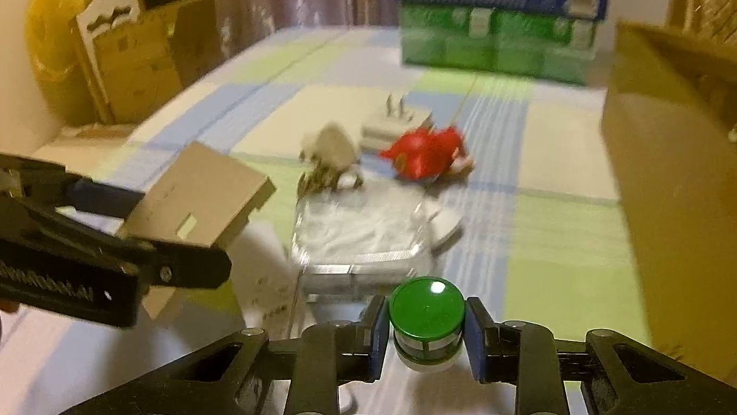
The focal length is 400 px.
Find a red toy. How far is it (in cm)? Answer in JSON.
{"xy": [422, 155], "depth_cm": 30.8}
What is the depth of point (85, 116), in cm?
109.9
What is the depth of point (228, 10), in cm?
154.1
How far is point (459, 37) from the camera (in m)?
0.497
